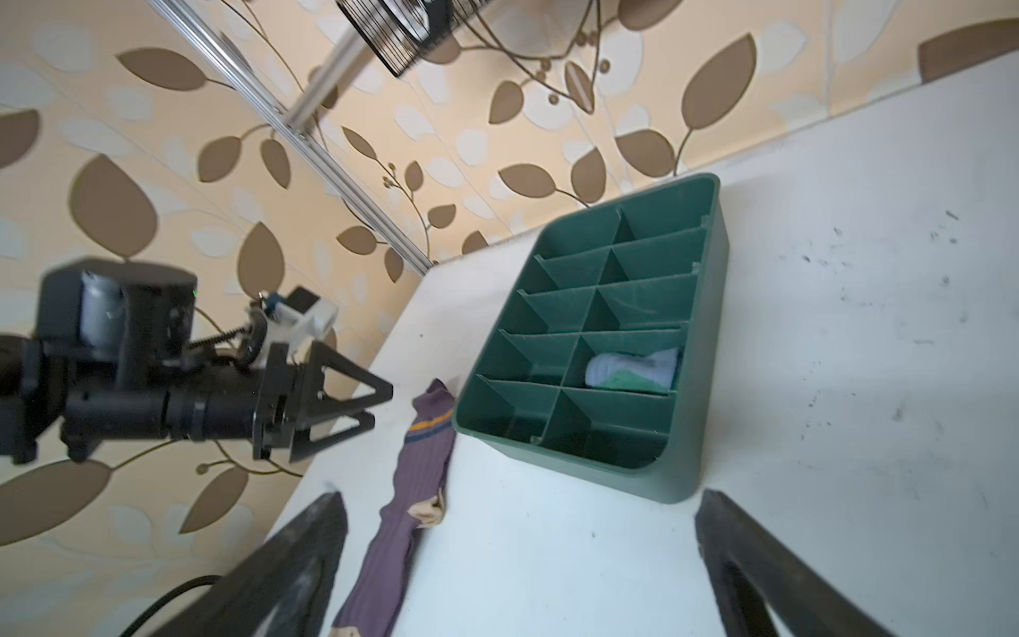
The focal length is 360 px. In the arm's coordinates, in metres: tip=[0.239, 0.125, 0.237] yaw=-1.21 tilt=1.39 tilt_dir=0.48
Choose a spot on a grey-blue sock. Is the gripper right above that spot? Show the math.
Grey-blue sock: at (635, 369)
Going straight down, the gripper lands: below the image
Gap right in the image ≈ 0.010 m
Gap up in the image ≈ 0.166 m
Image right, in the arm's axes = (cos(yaw), sin(yaw)) = (cos(-1.21), sin(-1.21)) = (0.353, -0.936)
Image up, in the arm's axes = (-sin(yaw), cos(yaw)) = (0.936, 0.353)
Move = gap right × image right + gap up × image up = 0.010 × (0.353, -0.936) + 0.166 × (0.936, 0.353) = (0.159, 0.049) m
Goal = tip + move = (0.239, 0.125) + (0.159, 0.049) = (0.398, 0.174) m
Distance to move = √(0.159² + 0.049²) = 0.166 m
Lined up (within 0.02 m)? 0.166 ≥ 0.02, so no
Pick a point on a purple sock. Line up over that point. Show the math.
Purple sock: at (419, 458)
Going straight down, the gripper lands: below the image
Gap right in the image ≈ -0.311 m
Gap up in the image ≈ 0.218 m
Image right, in the arm's axes = (cos(yaw), sin(yaw)) = (cos(-1.21), sin(-1.21)) = (0.353, -0.936)
Image up, in the arm's axes = (-sin(yaw), cos(yaw)) = (0.936, 0.353)
Move = gap right × image right + gap up × image up = -0.311 × (0.353, -0.936) + 0.218 × (0.936, 0.353) = (0.094, 0.368) m
Goal = tip + move = (0.239, 0.125) + (0.094, 0.368) = (0.333, 0.493) m
Distance to move = √(0.094² + 0.368²) = 0.380 m
Lined up already (within 0.02 m)? 0.380 ≥ 0.02, so no
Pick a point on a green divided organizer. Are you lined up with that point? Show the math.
Green divided organizer: at (705, 330)
Going straight down, the gripper lands: below the image
Gap right in the image ≈ 0.074 m
Gap up in the image ≈ 0.179 m
Image right, in the arm's axes = (cos(yaw), sin(yaw)) = (cos(-1.21), sin(-1.21)) = (0.353, -0.936)
Image up, in the arm's axes = (-sin(yaw), cos(yaw)) = (0.936, 0.353)
Move = gap right × image right + gap up × image up = 0.074 × (0.353, -0.936) + 0.179 × (0.936, 0.353) = (0.194, -0.006) m
Goal = tip + move = (0.239, 0.125) + (0.194, -0.006) = (0.433, 0.119) m
Distance to move = √(0.194² + (-0.006)²) = 0.194 m
Lined up (within 0.02 m)? 0.194 ≥ 0.02, so no
